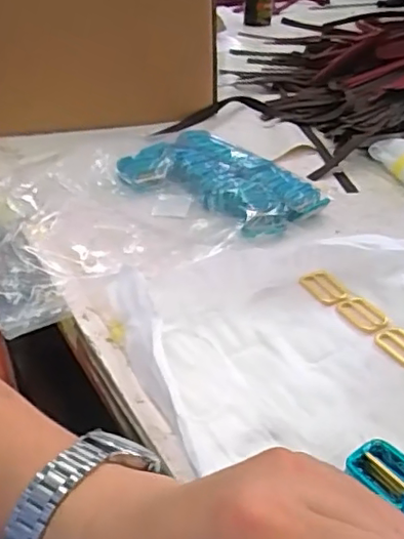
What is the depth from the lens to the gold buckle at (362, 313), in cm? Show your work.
Edge pixels: (344, 299), (380, 330)
Physical span across the view ≈ 4.3 cm
Span in the image = sqrt((380 - 344)^2 + (330 - 299)^2) = 48 px
Focal length ≈ 600 px
Depth = focal length * physical span / span in the image = 600 * 4.3 / 48 = 53.8 cm
